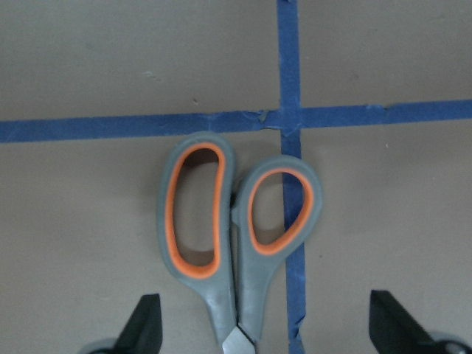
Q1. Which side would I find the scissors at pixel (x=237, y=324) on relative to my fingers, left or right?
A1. left

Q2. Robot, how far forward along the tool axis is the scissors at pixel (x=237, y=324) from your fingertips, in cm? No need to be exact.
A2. 1 cm

